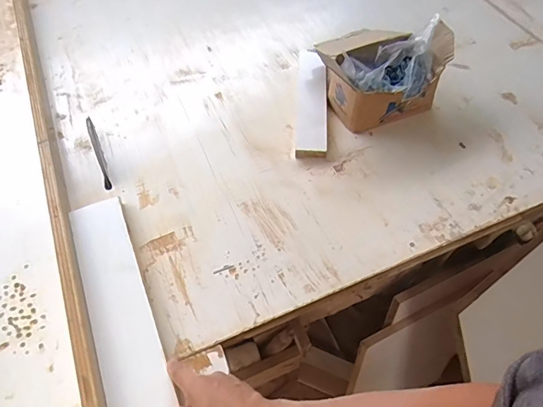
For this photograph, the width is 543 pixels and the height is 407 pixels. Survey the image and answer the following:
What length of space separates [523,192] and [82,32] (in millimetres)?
888

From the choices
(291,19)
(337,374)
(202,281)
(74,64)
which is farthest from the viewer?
(337,374)

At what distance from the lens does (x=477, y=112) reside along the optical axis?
2.380 feet

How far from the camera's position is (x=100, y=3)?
37.38 inches

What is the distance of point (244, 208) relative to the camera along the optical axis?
62.5 cm

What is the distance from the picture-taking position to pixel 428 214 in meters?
0.616

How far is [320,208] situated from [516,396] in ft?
1.162

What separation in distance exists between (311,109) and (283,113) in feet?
0.163

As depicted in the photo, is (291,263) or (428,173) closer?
(291,263)

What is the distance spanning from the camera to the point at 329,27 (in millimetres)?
877

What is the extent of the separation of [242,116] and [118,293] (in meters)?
0.364

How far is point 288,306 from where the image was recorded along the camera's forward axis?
53.6cm

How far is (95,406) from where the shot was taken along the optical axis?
44.2cm

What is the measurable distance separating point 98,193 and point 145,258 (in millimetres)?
147

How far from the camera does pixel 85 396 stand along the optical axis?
444 mm

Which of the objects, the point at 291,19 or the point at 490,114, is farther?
the point at 291,19

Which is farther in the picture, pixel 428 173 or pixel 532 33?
pixel 532 33

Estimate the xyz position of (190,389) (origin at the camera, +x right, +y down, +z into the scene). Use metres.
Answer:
(-0.082, 0.187, 0.423)

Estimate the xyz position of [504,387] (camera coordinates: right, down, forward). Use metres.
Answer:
(0.175, 0.139, 0.317)

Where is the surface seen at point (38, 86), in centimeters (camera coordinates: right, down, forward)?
(-40.8, -20.5, 73.7)

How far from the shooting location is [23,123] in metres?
0.716

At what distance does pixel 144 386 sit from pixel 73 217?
26.4 cm

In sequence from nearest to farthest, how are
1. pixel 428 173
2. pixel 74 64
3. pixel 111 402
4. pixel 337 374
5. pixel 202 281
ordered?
1. pixel 111 402
2. pixel 202 281
3. pixel 428 173
4. pixel 74 64
5. pixel 337 374
